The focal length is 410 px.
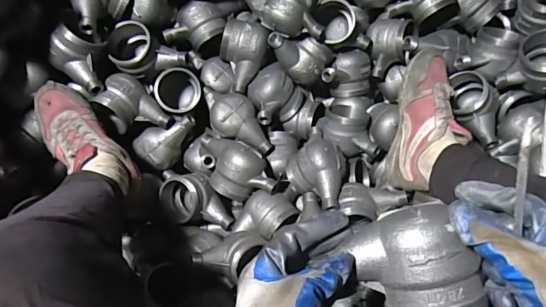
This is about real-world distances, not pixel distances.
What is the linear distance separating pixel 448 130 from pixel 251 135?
317 millimetres

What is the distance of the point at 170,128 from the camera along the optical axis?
0.717 m

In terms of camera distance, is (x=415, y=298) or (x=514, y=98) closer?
(x=415, y=298)

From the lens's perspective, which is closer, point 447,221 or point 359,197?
point 447,221

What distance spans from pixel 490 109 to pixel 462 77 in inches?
2.82

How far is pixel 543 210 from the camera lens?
307mm

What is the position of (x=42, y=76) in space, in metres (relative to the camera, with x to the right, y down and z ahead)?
(-0.359, -0.120, 0.644)

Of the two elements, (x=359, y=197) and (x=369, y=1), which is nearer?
(x=359, y=197)

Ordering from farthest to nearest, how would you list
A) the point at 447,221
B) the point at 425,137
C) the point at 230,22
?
the point at 230,22 > the point at 425,137 > the point at 447,221

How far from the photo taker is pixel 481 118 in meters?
0.692

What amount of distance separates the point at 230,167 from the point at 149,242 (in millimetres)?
189

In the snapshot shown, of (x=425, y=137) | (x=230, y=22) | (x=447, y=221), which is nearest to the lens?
(x=447, y=221)

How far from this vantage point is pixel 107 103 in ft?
2.170

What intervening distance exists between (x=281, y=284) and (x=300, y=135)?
1.661 feet

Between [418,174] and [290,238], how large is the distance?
1.274 feet

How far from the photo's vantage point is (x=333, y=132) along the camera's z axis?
2.397ft

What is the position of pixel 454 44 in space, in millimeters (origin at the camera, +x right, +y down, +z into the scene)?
(312, -187, 709)

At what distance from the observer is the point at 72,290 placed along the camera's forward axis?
276 millimetres

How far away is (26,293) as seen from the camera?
260 mm

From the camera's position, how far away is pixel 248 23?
2.368 ft

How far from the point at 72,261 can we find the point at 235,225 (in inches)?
16.30

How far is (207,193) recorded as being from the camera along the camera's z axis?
69.9cm

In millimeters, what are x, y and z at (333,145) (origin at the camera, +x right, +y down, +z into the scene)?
(100, -13, 683)
